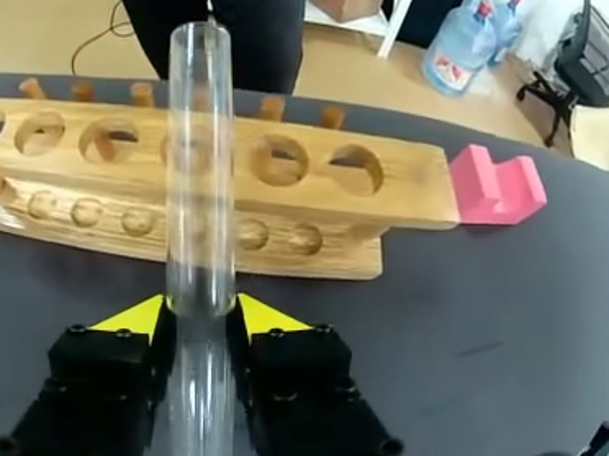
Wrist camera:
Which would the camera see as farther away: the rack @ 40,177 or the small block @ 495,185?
The small block
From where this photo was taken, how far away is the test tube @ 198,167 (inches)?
3.8 in
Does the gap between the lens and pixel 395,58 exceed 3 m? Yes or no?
No
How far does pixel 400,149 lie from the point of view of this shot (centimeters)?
13.2 cm
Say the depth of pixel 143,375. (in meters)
0.067 m
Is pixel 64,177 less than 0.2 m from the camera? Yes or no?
Yes
